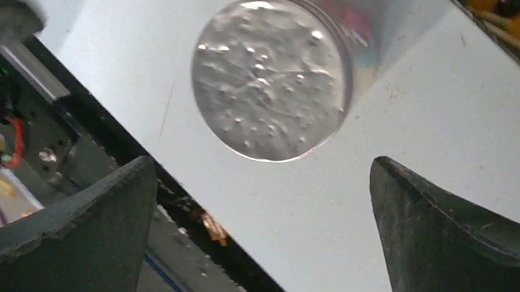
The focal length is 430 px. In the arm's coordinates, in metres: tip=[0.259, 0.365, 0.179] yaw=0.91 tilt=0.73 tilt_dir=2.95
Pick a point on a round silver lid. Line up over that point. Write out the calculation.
Round silver lid: pixel (270, 71)
Spot straight below the gripper: (313, 119)
Error right in the picture ~ -0.022 m
Error up in the picture ~ 0.022 m
Picture right, in the arm's axes = (cos(yaw), sin(yaw)) = (cos(0.91), sin(0.91)) = (0.614, 0.790)
Picture up, in the arm's axes = (-sin(yaw), cos(yaw)) = (-0.790, 0.614)
Move = error right * picture right + error up * picture up = -0.022 * (0.614, 0.790) + 0.022 * (-0.790, 0.614) = (-0.031, -0.004) m
Target = tip + move = (0.259, 0.365) + (-0.031, -0.004) = (0.228, 0.361) m
Distance to move = sqrt((-0.031)**2 + (-0.004)**2) = 0.031 m
Already lined up (within 0.02 m)? 0.031 >= 0.02, so no
